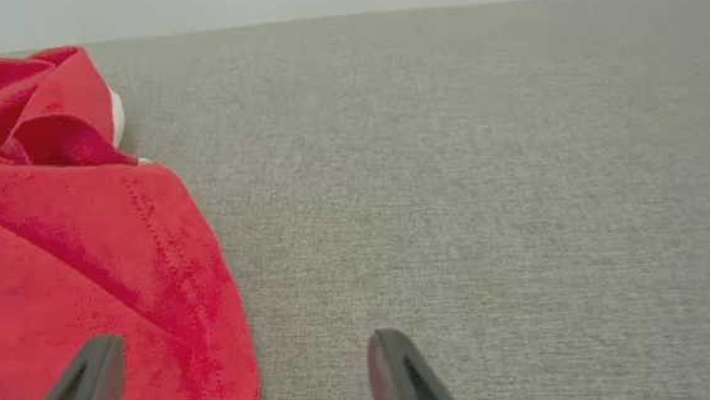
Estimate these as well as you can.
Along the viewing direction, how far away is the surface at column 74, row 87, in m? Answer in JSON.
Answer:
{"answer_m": 0.263}
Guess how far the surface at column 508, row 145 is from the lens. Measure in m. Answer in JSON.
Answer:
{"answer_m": 0.285}
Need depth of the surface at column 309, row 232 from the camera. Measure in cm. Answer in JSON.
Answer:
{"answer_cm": 24.0}
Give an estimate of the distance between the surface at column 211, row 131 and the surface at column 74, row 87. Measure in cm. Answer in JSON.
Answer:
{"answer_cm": 6.7}
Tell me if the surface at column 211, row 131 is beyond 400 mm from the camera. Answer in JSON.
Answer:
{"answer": false}
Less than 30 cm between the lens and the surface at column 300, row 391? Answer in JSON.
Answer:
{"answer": true}
